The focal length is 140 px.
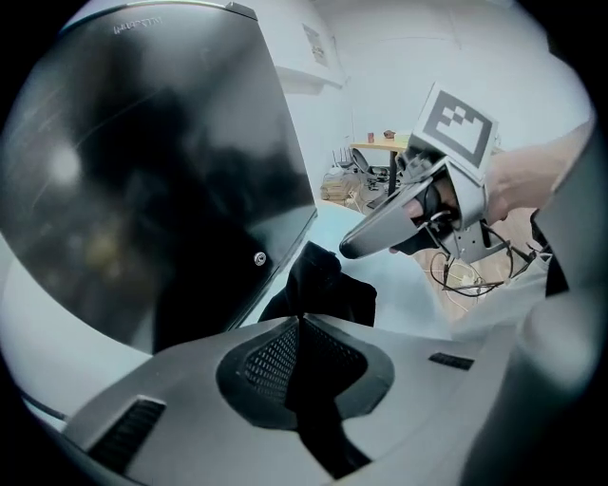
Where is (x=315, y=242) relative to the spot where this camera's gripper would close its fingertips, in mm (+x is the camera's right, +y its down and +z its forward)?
(20, -54, 197)

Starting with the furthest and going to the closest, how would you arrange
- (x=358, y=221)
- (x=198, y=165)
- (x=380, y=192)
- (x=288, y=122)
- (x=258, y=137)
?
1. (x=380, y=192)
2. (x=358, y=221)
3. (x=288, y=122)
4. (x=258, y=137)
5. (x=198, y=165)

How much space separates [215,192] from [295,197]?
15.7cm

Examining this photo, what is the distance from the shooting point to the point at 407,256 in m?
0.230

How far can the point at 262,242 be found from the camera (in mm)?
213

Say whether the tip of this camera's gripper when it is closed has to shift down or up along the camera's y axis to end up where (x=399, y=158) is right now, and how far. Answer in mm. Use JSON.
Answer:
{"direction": "up", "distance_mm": 150}

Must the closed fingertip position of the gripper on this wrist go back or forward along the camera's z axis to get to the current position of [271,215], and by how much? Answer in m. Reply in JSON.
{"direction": "forward", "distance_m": 0.108}

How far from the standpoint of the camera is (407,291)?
0.190m

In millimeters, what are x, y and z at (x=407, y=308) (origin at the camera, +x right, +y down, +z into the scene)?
(154, 97, 174)

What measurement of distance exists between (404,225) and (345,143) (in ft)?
7.747

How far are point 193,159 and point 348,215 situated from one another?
1.084 feet

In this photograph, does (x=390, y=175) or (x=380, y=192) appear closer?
(x=390, y=175)

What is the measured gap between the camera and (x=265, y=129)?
0.172 m

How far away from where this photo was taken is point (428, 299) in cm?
17.1

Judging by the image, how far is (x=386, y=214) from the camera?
108mm

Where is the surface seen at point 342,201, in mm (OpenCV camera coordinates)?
(472, -496, 1641)

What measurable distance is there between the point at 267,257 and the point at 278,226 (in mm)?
56

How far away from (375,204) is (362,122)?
1.435 m

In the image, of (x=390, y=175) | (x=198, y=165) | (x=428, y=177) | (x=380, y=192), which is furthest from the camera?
(x=380, y=192)

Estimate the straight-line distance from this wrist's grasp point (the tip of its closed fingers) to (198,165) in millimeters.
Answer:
174

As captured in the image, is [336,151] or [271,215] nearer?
[271,215]

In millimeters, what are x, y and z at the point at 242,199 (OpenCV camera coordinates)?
(-77, -55, 170)

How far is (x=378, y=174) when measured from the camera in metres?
1.927

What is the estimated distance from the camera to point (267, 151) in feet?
0.608

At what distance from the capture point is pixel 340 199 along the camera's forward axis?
1646mm

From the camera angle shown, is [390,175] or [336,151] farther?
[336,151]

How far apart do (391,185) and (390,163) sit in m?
0.229
